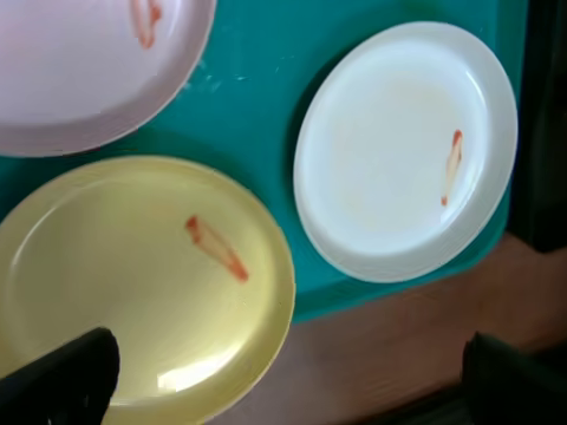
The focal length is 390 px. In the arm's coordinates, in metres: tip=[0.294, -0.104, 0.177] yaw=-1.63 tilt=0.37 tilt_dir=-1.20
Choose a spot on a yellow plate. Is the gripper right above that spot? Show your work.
Yellow plate: pixel (130, 283)
Going straight down, the gripper lands at: (203, 187)
Gap right in the picture ≈ -0.052 m
Gap up in the picture ≈ -0.063 m
Picture right, in the arm's axes = (cos(yaw), sin(yaw)) = (cos(-1.63), sin(-1.63)) = (-0.059, -0.998)
Picture up, in the arm's axes = (-sin(yaw), cos(yaw)) = (0.998, -0.059)
Move = gap right * picture right + gap up * picture up = -0.052 * (-0.059, -0.998) + (-0.063) * (0.998, -0.059) = (-0.060, 0.056) m
Goal = tip + move = (0.294, -0.104) + (-0.060, 0.056) = (0.234, -0.048) m
Length of the move = sqrt((-0.060)^2 + 0.056^2) = 0.082 m
Lined up (within 0.02 m)? 0.082 >= 0.02, so no
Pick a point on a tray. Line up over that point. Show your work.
Tray: pixel (253, 131)
Going straight down, the gripper lands at: (203, 187)
Gap right in the picture ≈ 0.036 m
Gap up in the picture ≈ 0.034 m
Picture right, in the arm's axes = (cos(yaw), sin(yaw)) = (cos(-1.63), sin(-1.63)) = (-0.059, -0.998)
Picture up, in the arm's axes = (-sin(yaw), cos(yaw)) = (0.998, -0.059)
Move = gap right * picture right + gap up * picture up = 0.036 * (-0.059, -0.998) + 0.034 * (0.998, -0.059) = (0.032, -0.038) m
Goal = tip + move = (0.294, -0.104) + (0.032, -0.038) = (0.326, -0.142) m
Length of the move = sqrt(0.032^2 + (-0.038)^2) = 0.050 m
Lined up to begin with (within 0.02 m)? 0.050 >= 0.02, so no
